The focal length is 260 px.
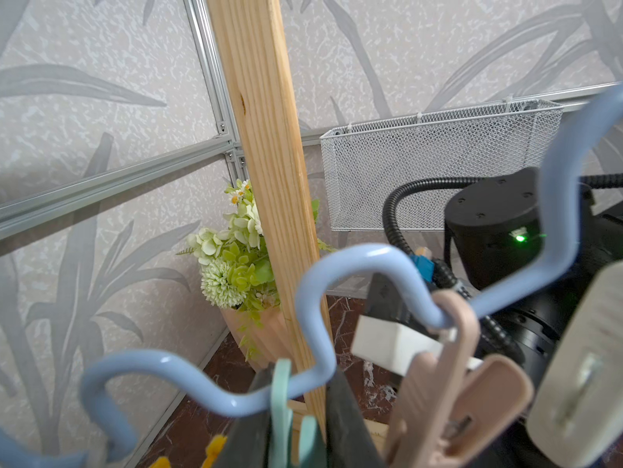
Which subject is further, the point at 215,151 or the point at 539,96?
the point at 215,151

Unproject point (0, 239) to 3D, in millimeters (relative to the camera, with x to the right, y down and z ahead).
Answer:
(-332, 5, 265)

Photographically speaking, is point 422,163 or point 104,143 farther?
point 422,163

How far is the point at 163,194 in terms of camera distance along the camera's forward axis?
0.49 metres

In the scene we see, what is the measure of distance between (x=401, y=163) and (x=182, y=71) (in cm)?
48.6

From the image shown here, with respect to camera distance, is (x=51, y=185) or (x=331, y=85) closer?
(x=51, y=185)

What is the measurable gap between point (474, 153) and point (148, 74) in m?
0.61

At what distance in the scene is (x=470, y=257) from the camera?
18.3cm

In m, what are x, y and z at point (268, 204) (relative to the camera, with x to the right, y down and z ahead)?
(-0.038, -0.024, 0.224)

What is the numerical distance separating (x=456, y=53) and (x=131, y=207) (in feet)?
2.00

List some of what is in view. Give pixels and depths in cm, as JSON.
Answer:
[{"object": "mint-green clip", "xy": [281, 405], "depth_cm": 6.8}]

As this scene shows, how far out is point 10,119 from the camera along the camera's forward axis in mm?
295

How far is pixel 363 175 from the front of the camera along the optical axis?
0.58m

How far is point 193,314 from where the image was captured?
1.840 ft

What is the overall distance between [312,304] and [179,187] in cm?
54.9

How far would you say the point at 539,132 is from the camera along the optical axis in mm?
442

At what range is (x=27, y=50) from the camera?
0.31 meters

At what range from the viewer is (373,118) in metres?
0.55
